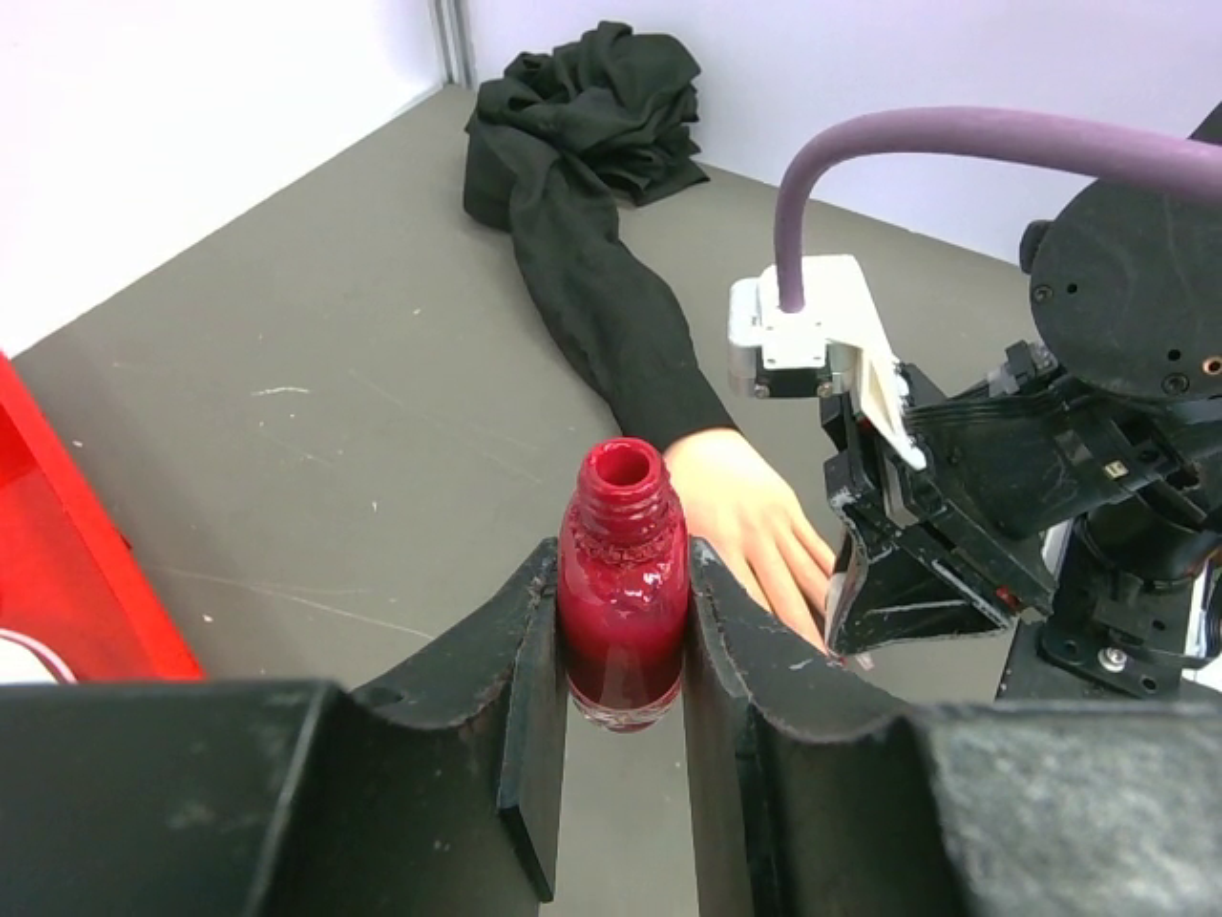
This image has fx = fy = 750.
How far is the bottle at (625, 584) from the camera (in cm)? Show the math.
True size ≈ 1.9 cm
Edges: (558, 584), (688, 584)
Apparent size = 688 − 558 = 130 px
Depth = focal length × true size ÷ apparent size = 750 × 1.9 ÷ 130 = 11.0 cm
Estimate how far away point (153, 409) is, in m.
0.529
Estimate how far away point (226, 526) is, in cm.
46.7
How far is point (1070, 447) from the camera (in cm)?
23.0
